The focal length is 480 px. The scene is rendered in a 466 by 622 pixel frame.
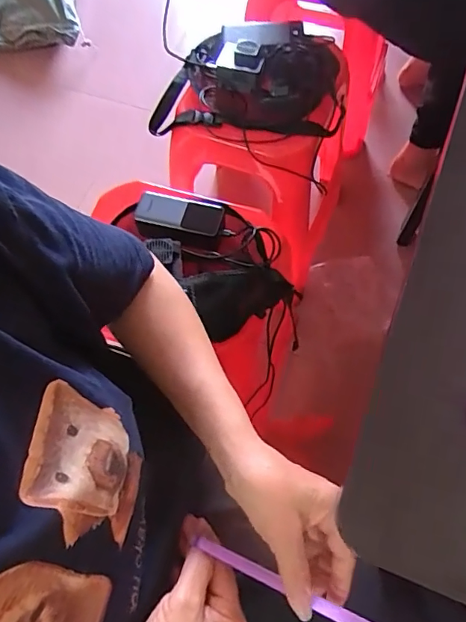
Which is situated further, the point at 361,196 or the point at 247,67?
the point at 361,196

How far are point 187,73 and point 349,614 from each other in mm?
871

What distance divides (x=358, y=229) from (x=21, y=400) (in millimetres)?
1422

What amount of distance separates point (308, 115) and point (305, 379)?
1.970ft

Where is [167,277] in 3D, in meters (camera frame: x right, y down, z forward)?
(-0.062, -0.031, 0.453)

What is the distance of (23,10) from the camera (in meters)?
1.610

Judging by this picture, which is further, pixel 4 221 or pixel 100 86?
pixel 100 86

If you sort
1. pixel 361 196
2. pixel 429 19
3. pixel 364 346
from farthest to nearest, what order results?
1. pixel 361 196
2. pixel 364 346
3. pixel 429 19

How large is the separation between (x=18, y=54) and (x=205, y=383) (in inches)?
68.35

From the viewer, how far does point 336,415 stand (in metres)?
1.089

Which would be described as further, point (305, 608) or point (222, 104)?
point (222, 104)

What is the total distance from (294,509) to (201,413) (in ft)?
0.346

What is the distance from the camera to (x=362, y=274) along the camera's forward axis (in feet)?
3.913

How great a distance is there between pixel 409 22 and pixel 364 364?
731mm

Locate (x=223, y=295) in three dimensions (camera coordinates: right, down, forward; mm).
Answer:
(-13, -21, 668)

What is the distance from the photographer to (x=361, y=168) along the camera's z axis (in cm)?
147.7

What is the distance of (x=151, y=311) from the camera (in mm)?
425

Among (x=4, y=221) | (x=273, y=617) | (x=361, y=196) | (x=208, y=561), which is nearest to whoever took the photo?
(x=4, y=221)

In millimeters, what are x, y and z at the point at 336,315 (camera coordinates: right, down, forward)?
(258, 12, 1199)

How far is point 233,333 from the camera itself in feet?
2.217

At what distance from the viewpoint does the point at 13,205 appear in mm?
280

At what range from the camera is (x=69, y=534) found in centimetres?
28.1

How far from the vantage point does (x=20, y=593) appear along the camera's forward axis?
0.855 feet
